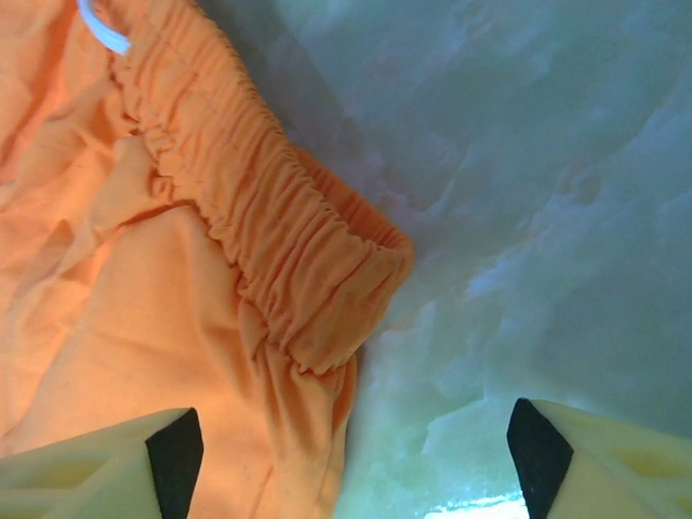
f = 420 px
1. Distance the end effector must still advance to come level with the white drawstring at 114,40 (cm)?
7.5 cm
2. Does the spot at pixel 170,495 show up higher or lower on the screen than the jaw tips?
lower
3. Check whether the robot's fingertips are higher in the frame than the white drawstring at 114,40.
no
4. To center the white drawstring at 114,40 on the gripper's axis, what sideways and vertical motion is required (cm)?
left: 7.4 cm; up: 8.0 cm
